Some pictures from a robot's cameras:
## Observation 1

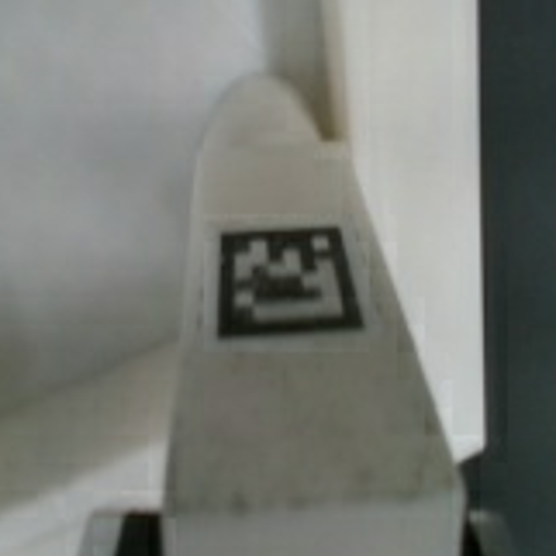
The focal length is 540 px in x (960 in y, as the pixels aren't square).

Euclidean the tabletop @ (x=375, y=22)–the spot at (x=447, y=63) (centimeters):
1.7
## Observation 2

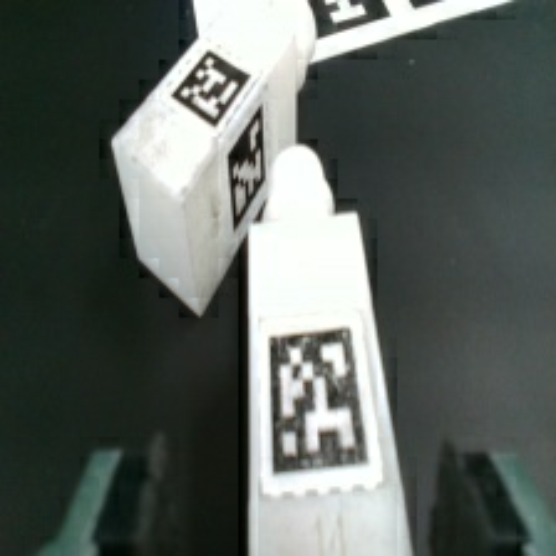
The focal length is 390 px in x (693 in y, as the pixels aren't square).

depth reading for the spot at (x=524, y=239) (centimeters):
14.2
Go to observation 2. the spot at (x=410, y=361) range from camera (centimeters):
12.3
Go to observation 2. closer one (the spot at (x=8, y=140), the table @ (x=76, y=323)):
table @ (x=76, y=323)
